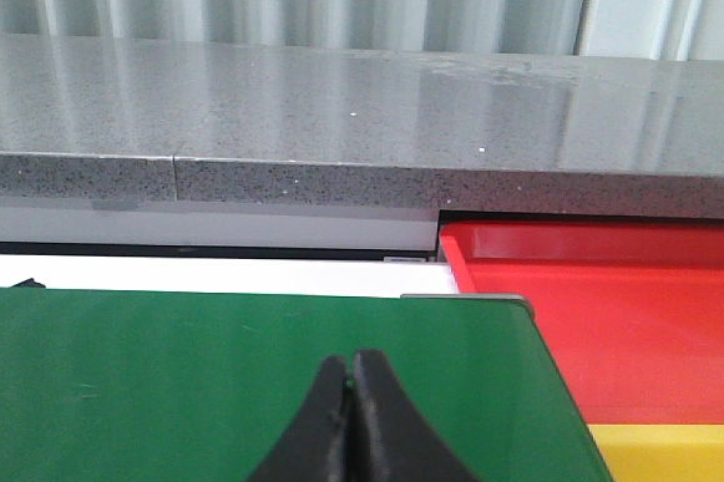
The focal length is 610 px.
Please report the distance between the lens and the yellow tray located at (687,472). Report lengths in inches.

12.4 inches

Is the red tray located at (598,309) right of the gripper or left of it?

Right

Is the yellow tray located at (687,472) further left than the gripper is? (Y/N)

N

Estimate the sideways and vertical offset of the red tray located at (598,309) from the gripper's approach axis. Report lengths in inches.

7.5 inches right; 6.0 inches down

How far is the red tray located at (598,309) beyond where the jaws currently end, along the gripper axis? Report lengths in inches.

13.1 inches

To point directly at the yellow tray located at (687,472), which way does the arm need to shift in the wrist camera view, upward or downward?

Down

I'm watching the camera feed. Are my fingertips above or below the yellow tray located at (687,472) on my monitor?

Above

